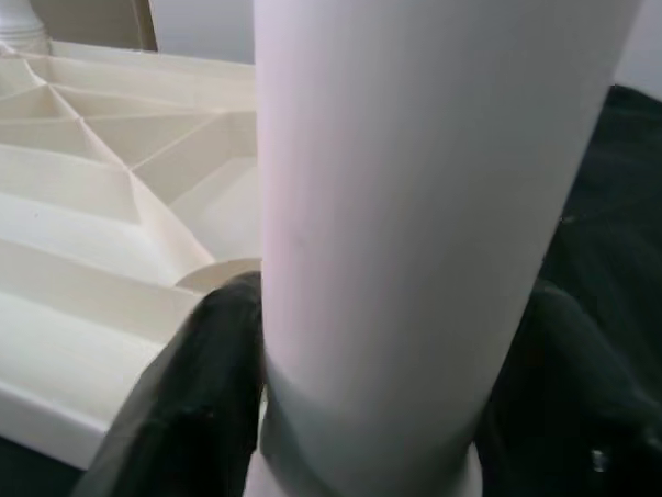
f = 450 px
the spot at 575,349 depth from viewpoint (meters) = 0.061
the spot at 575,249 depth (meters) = 0.230
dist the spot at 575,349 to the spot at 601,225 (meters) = 0.221
